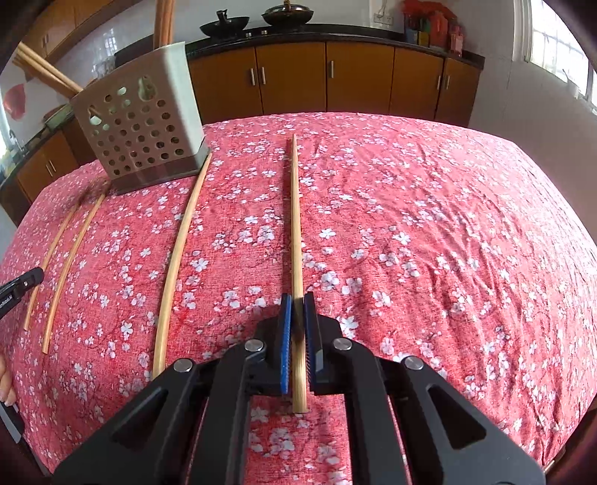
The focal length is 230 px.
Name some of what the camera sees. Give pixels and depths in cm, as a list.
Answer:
- cabinets [358,78]: 105.9 cm

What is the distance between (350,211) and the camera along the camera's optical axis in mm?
177

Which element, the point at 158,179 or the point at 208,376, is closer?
the point at 208,376

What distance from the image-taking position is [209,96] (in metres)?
1.054

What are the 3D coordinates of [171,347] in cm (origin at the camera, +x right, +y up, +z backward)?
(-7.6, -6.4, -11.4)

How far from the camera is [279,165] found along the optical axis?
0.736 ft

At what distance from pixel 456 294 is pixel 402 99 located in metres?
1.511

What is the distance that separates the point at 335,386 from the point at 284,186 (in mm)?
171

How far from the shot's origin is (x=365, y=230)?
0.535ft

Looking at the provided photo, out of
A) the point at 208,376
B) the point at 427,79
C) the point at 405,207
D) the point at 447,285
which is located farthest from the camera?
the point at 427,79

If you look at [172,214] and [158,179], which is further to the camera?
[158,179]

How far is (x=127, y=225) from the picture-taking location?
0.183 meters

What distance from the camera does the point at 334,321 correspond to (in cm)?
9.2

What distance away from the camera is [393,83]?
1.072 metres

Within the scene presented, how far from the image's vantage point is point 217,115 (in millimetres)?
1167

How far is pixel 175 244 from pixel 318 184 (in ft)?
0.428

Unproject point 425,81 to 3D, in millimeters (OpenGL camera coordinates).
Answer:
(819, 1028, -1036)

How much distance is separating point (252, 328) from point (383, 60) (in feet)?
4.847
